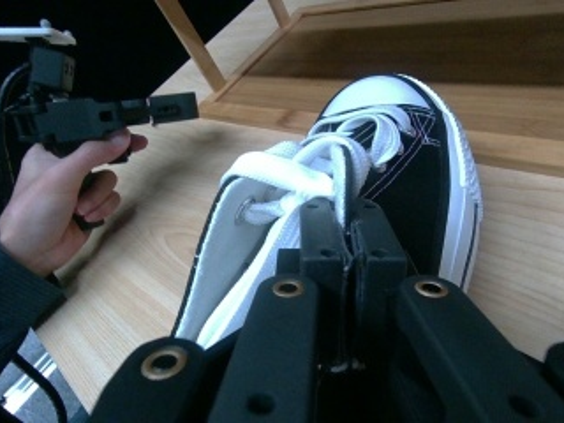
[INFO] range to point (235, 272): 141 millimeters.
[INFO] point (4, 341) z-depth: 311 millimeters.
[INFO] point (30, 238) depth: 307 millimeters.
[INFO] range to point (221, 249): 137 millimeters.
[INFO] camera-to-point (526, 217) distance: 208 millimeters.
[INFO] camera-to-point (408, 284) distance: 74 millimeters.
